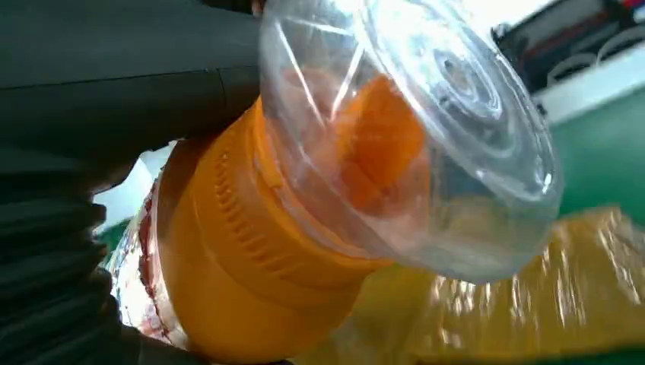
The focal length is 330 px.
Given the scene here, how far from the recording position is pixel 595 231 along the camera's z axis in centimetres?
18.1
